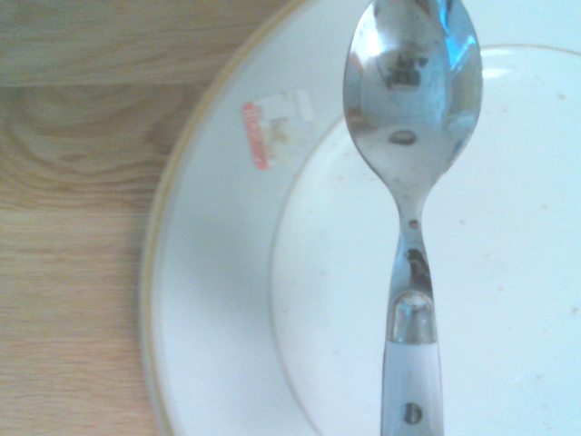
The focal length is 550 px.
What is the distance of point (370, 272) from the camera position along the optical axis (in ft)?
0.727

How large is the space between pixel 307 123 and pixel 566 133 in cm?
10.4

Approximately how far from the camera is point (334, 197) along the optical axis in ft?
0.733

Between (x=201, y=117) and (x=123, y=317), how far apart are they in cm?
8.6

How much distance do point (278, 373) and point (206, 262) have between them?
0.052 meters

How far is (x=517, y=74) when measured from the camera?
0.225 m

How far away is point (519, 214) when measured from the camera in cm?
22.2

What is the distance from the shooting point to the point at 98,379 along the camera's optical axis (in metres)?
0.222

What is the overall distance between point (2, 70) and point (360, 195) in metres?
0.159

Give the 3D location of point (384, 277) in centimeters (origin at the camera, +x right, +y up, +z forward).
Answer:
(3.7, -2.6, 22.2)

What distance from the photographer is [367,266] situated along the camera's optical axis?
222 millimetres

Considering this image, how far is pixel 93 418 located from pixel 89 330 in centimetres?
3.5

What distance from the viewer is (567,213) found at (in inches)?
8.72

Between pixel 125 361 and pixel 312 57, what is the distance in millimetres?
144

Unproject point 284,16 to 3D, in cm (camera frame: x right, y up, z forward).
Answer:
(-0.3, 8.0, 22.4)

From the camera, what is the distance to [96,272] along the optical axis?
0.226 metres

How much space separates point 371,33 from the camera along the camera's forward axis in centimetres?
14.2

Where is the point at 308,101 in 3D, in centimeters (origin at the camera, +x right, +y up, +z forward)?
(0.7, 4.5, 22.3)
